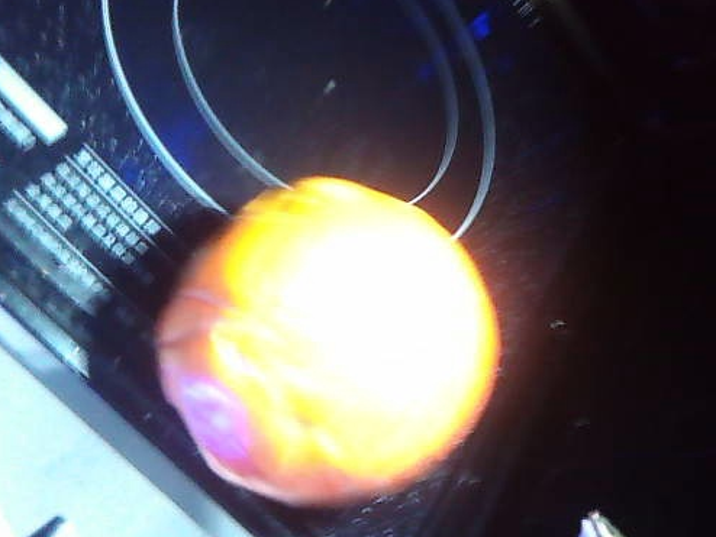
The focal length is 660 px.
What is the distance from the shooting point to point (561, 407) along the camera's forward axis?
0.786 feet

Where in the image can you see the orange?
[331, 359]

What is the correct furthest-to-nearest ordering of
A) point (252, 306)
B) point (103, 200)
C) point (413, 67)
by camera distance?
point (413, 67)
point (103, 200)
point (252, 306)

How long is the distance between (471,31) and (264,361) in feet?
0.71

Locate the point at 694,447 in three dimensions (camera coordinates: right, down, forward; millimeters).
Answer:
(97, 52, 186)

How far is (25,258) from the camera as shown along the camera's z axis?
0.17 metres

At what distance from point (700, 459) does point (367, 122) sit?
156 mm

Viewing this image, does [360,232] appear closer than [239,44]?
Yes

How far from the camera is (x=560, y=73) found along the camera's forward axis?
327 mm

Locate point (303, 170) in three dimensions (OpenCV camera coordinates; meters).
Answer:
(-0.018, -0.033, 0.223)

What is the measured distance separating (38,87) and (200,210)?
0.05 metres

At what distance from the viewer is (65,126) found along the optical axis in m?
0.18

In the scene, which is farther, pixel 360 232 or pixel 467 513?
pixel 467 513

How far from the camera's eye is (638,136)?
13.59 inches

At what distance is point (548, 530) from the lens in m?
0.20

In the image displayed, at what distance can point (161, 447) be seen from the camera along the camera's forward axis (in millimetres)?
175

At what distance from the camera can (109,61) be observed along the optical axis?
19.6 centimetres

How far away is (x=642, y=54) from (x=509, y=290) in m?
0.17
